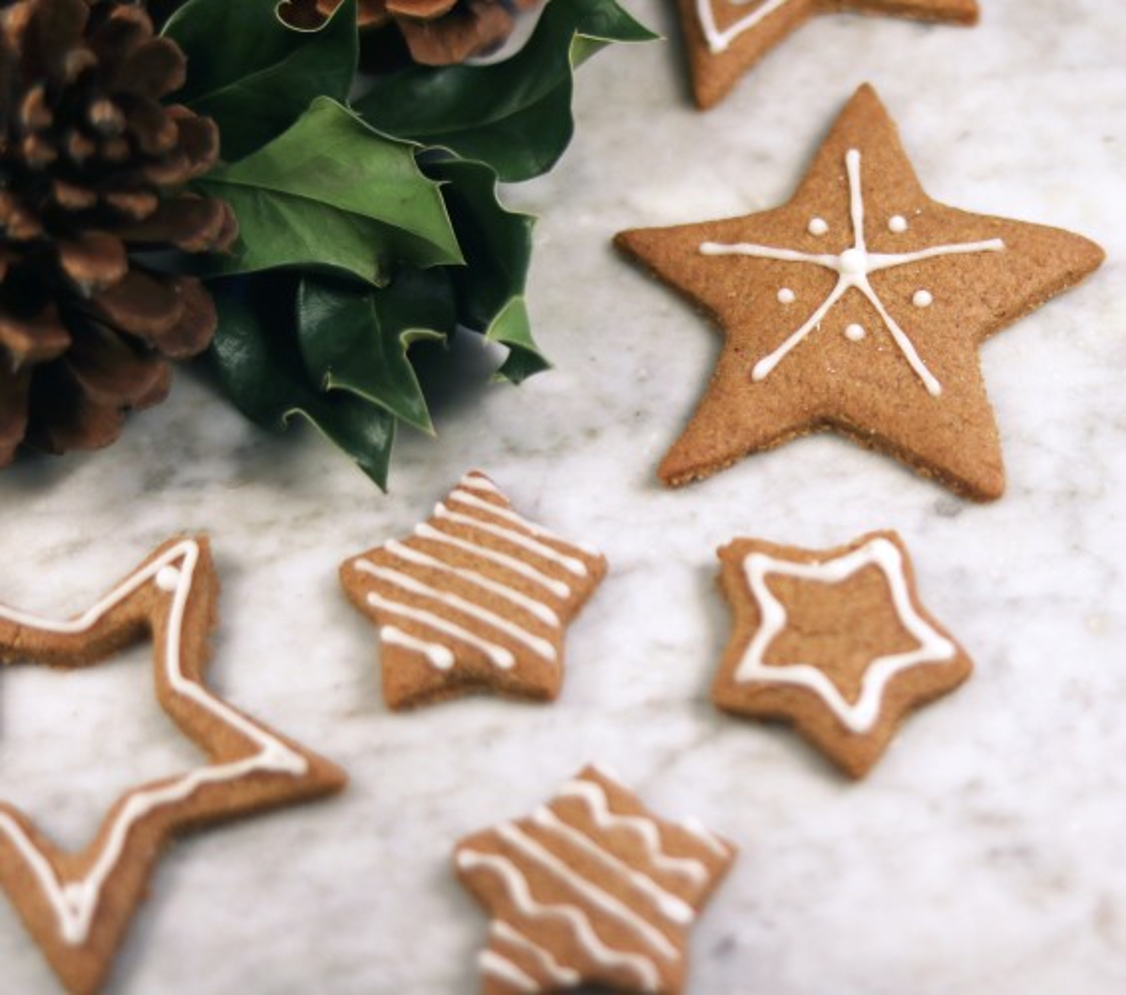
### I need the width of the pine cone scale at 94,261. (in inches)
Roughly 0.5 inches

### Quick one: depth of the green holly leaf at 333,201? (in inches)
Roughly 19.7 inches

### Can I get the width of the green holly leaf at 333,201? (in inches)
Roughly 1.2 inches

